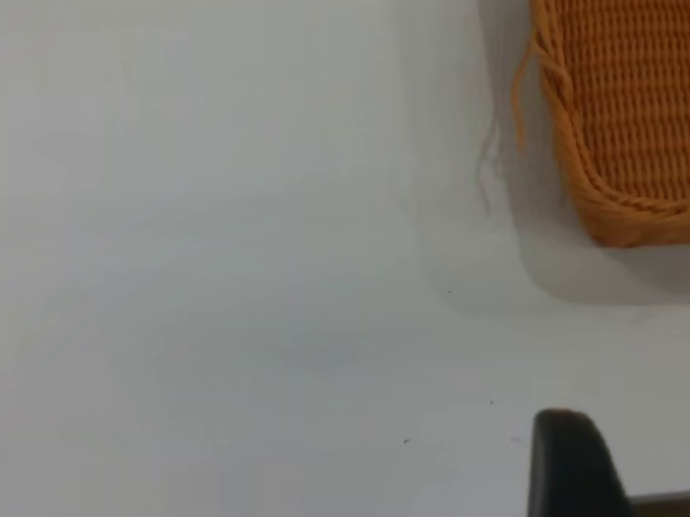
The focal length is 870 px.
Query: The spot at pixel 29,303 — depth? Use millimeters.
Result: 514 millimeters.
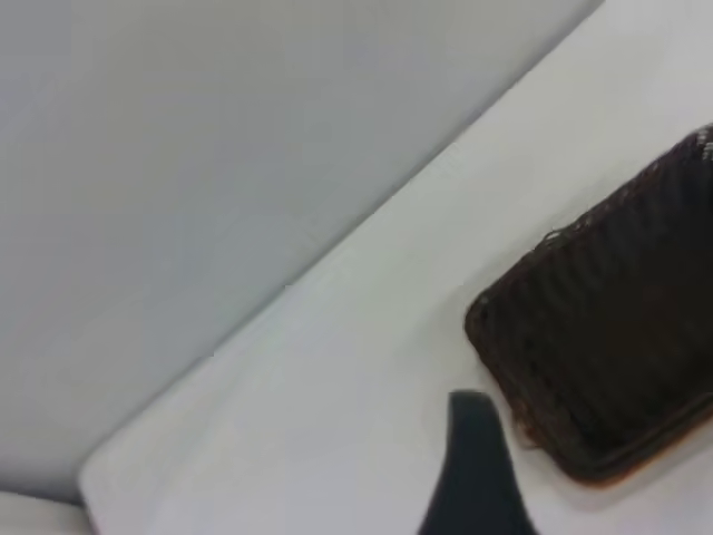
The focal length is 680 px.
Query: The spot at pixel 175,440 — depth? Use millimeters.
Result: 836 millimeters.
